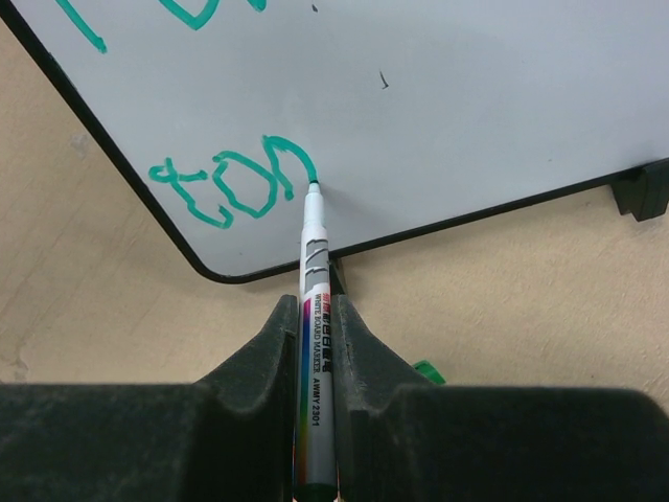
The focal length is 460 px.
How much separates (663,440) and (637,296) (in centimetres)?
23.7

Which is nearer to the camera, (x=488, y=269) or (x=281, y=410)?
(x=281, y=410)

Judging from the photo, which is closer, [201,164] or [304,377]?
[304,377]

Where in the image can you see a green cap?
(429,370)

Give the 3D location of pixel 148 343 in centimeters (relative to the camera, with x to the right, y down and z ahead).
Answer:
(-10.9, 5.4, 26.1)

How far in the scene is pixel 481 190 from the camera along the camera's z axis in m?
0.210

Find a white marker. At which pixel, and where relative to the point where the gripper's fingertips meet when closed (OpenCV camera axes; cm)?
(316, 246), offset (-0.1, -1.9, 1.6)

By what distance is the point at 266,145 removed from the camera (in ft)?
0.594

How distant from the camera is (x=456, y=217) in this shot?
219mm

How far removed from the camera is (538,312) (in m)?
0.236

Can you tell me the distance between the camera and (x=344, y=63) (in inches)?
6.34

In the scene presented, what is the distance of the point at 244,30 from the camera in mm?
149

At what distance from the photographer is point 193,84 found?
16.0 centimetres

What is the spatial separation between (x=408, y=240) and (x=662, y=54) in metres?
0.131

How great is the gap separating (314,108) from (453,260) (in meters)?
0.117

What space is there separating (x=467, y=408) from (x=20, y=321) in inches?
12.44

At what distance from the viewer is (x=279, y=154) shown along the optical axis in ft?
0.605

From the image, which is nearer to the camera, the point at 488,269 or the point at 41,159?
the point at 488,269

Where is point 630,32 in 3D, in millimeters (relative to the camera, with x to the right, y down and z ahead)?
(106, -78, 165)
